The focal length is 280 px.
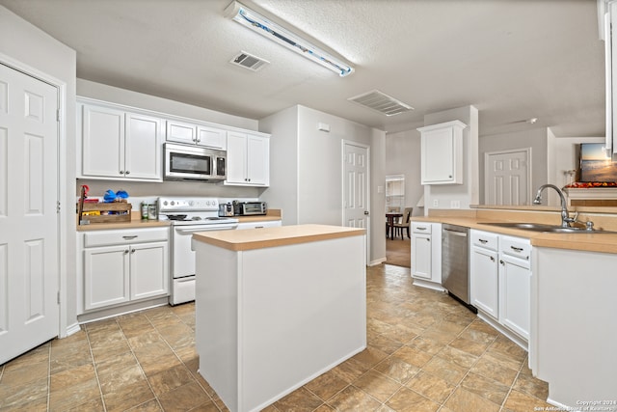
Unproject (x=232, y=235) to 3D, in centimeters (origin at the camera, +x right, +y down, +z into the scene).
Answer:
(-45, 18, 169)

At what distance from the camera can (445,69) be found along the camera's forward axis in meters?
2.87

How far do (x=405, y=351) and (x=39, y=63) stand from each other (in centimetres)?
352

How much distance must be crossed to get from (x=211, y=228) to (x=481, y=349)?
2.81 meters

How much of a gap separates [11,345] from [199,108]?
10.4 feet

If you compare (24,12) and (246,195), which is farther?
(246,195)

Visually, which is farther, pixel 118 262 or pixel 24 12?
pixel 118 262

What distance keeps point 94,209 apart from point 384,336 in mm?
2999

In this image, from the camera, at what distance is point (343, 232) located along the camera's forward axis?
75.6 inches

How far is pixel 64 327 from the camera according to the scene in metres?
2.32

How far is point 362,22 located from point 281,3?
63 centimetres

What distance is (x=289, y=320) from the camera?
63.8 inches

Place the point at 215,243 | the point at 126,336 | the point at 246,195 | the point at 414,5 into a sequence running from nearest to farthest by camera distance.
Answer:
the point at 215,243
the point at 414,5
the point at 126,336
the point at 246,195

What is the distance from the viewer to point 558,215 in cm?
265

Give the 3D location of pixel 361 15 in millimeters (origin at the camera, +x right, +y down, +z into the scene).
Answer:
(378, -1366, 2037)

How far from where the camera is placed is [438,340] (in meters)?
2.28

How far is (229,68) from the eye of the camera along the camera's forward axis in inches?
111

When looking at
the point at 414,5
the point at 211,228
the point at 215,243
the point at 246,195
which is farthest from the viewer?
the point at 246,195

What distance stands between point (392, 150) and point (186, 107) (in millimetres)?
6515

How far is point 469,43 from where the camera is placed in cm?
239

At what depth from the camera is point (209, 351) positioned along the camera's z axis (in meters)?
1.68

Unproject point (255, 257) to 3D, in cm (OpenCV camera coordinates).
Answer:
(-27, 26, 146)

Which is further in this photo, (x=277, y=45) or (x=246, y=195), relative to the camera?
(x=246, y=195)
